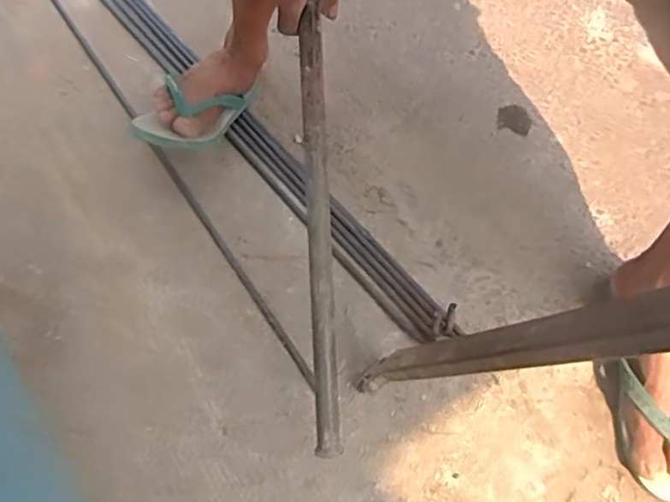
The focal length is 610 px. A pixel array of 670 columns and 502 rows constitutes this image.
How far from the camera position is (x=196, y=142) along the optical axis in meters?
0.804

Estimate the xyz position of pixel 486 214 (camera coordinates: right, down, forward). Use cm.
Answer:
(20.3, -5.0, 82.3)

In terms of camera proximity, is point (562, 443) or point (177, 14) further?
point (177, 14)

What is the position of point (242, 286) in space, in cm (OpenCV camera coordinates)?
(-11.6, 4.5, 76.6)

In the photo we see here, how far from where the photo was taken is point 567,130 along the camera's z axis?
0.877 metres

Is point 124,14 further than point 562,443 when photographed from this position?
Yes

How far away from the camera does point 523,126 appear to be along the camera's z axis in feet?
2.895

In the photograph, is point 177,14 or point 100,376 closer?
point 100,376

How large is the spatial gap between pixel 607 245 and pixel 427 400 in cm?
31.1

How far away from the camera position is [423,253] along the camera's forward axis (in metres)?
0.797

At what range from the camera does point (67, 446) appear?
66.3 centimetres

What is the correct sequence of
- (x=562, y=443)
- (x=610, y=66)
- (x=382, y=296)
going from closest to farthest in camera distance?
(x=562, y=443) < (x=382, y=296) < (x=610, y=66)

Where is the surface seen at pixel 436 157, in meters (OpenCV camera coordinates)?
(0.145, -0.133, 0.864)

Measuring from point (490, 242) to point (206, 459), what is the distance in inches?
17.26

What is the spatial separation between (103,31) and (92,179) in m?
0.324

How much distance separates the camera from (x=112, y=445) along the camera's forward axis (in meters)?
0.667

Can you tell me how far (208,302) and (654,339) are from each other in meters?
0.558

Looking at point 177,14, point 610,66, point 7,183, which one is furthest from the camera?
point 177,14

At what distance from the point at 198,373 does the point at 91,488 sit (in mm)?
159

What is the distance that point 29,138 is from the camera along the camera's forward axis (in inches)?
34.95

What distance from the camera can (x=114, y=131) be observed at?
90.9 centimetres

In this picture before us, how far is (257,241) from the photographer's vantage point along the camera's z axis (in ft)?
2.620

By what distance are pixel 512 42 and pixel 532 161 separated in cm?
23.2
